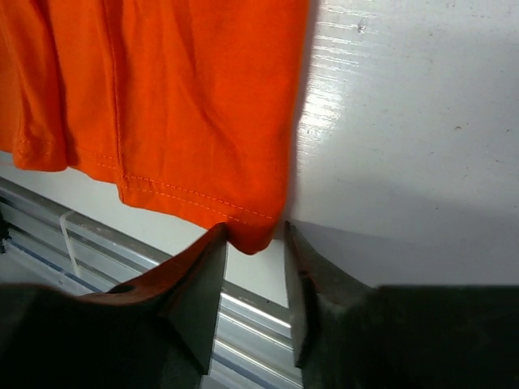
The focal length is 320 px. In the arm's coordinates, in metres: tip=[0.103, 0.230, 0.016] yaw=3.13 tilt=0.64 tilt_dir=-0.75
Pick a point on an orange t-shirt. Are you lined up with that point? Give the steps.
Orange t-shirt: at (178, 98)
Going straight down, the gripper lands at: (254, 232)
Gap right in the picture ~ -0.040 m
Gap up in the picture ~ 0.058 m
Picture right, in the arm's axes = (cos(yaw), sin(yaw)) = (cos(3.13), sin(3.13)) = (-1.000, 0.012)
Picture up, in the arm's axes = (-sin(yaw), cos(yaw)) = (-0.012, -1.000)
Move = gap right * picture right + gap up * picture up = -0.040 * (-1.000, 0.012) + 0.058 * (-0.012, -1.000) = (0.039, -0.058) m
New position = tip + move = (0.103, 0.230) + (0.039, -0.058) = (0.142, 0.172) m
Distance to move = sqrt(0.039**2 + (-0.058)**2) = 0.070 m
Lined up (within 0.02 m)? 0.070 >= 0.02, so no
